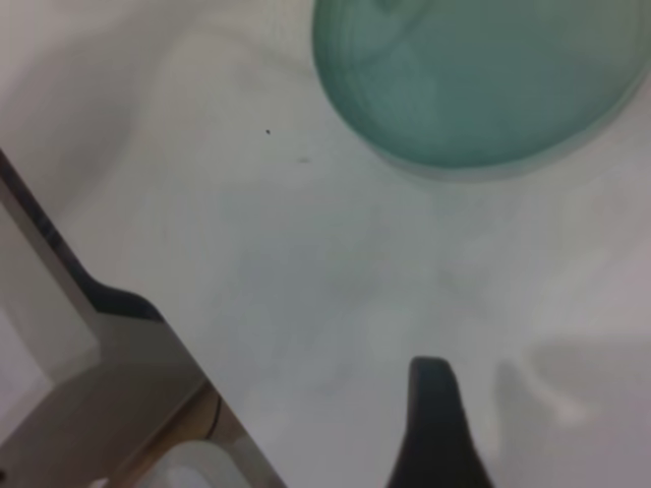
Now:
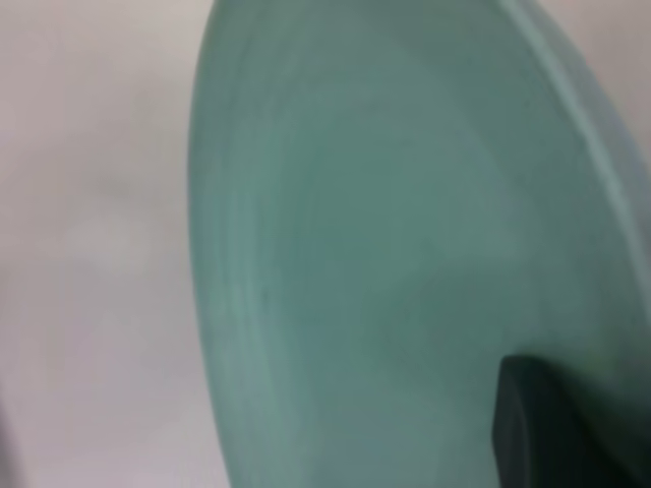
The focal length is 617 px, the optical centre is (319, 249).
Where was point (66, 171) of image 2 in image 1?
[347, 325]
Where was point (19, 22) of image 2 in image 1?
[252, 203]
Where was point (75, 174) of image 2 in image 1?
[357, 325]
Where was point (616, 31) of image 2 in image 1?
out of view
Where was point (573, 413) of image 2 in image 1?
on the gripper
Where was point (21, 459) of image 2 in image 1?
out of view
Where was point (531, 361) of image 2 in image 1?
on the gripper
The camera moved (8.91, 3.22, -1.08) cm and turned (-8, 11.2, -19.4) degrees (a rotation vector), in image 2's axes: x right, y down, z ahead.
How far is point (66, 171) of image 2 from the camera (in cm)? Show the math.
Match in image 1: (347, 325)
Lens distortion: small
With the camera's turn undone = (347, 325) rotated by (8, -11.2, 19.4) degrees = (215, 225)
Parallax in x = 215 − 66 = 149 px
Pixels from centre = 215 − 319 = -104 px
Depth = (focal length × move right − pixels from centre × move ahead) ÷ parallax = (617 × 8.91 − (-104) × (-1.08)) ÷ 149 = (5497.47 − 112.32) ÷ 149 = 5385.15 ÷ 149 = 36.1 cm
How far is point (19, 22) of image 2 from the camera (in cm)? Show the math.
Match in image 1: (252, 203)
Lens distortion: small
With the camera's turn undone = (252, 203) rotated by (8, -11.2, 19.4) degrees = (161, 70)
Parallax in x = 161 − 19 = 142 px
Pixels from centre = 161 − 319 = -158 px
Depth = (focal length × move right − pixels from centre × move ahead) ÷ parallax = (617 × 8.91 − (-158) × (-1.08)) ÷ 142 = (5497.47 − 170.64) ÷ 142 = 5326.83 ÷ 142 = 37.5 cm
